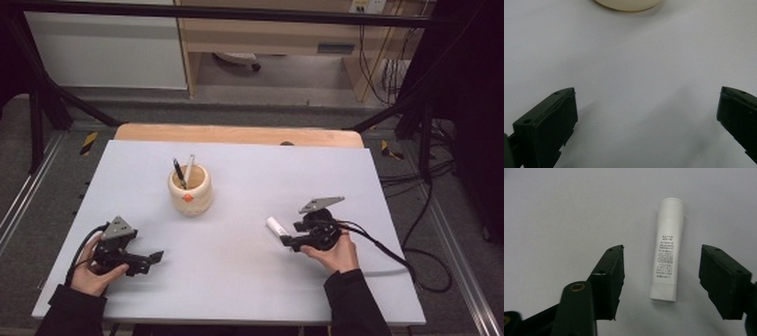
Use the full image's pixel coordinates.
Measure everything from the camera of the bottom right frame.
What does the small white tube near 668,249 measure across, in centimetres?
roughly 2.0 cm
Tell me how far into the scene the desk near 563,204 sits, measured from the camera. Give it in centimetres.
Approximately 19.5 cm.
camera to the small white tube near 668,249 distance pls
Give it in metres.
Close to 0.133 m.
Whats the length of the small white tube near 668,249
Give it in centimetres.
Somewhere around 8.7 cm.
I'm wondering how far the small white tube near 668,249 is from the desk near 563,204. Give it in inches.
I'd say 5.6 in.
